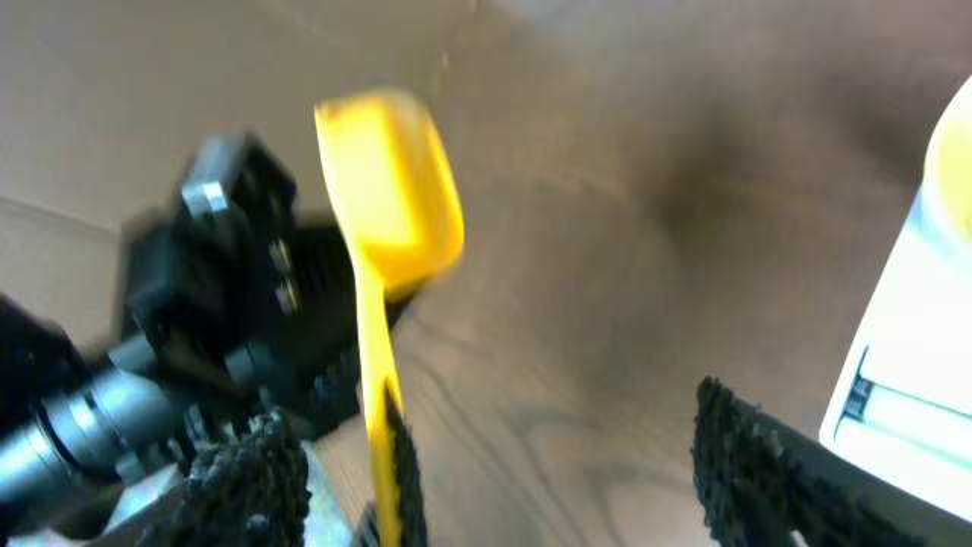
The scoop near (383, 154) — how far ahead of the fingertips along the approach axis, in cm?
around 8.1 centimetres

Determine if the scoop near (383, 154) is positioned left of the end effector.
yep

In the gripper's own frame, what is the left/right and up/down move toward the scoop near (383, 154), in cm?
left by 3.1 centimetres, then up by 4.1 centimetres

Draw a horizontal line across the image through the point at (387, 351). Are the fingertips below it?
yep

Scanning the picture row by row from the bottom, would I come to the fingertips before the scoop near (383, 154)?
yep

